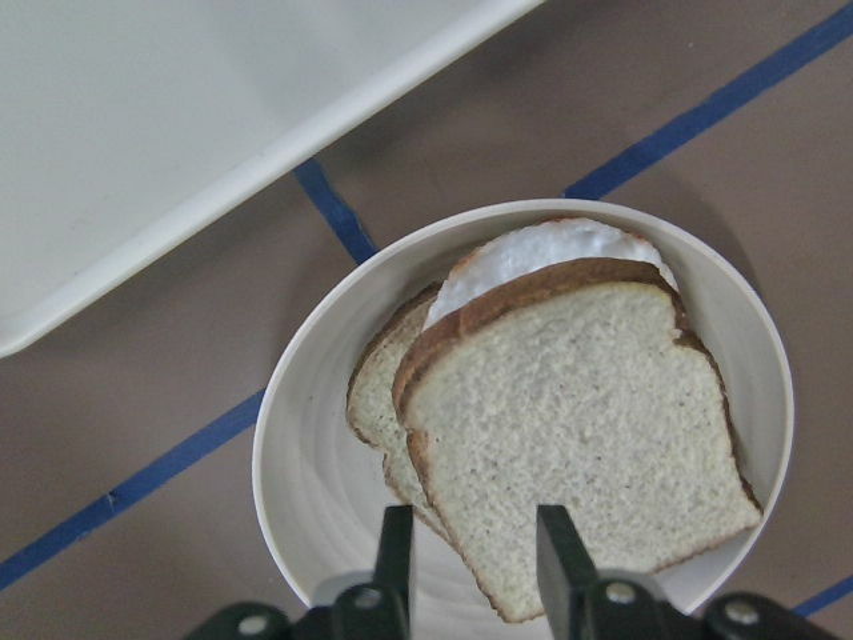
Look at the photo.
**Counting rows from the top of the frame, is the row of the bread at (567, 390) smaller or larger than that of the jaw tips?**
smaller

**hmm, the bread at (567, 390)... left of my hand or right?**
right

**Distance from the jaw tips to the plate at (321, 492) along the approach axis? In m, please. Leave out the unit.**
0.08

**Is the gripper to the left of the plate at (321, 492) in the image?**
nope

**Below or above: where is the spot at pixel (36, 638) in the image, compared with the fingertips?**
below

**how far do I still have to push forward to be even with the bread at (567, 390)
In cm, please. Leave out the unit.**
3

